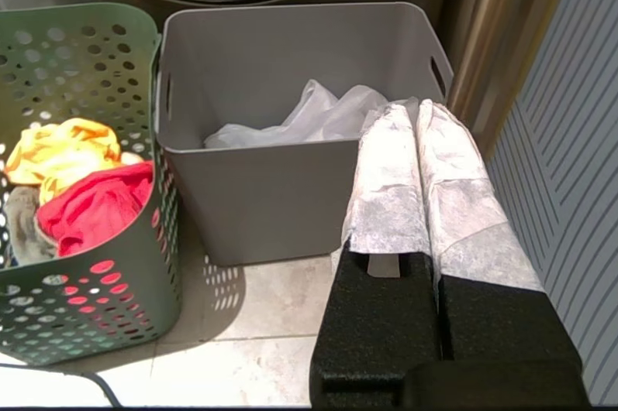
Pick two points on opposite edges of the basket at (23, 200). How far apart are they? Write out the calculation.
Real size ≈ 43.0 cm
Endpoints: (18, 11), (29, 364)
Size in pixels = √((29 - 18)² + (364 - 11)²) = 353 px
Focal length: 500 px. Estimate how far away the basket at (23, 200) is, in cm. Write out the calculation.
Distance from the camera = focal length · real size / size in pixels = 500 · 43.0 / 353 = 60.9 cm
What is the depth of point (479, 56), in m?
0.308
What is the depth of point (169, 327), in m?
0.661
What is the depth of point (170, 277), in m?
0.592
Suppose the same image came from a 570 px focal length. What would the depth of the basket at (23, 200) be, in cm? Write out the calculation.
Distance from the camera = focal length · real size / size in pixels = 570 · 43.0 / 353 = 69.4 cm
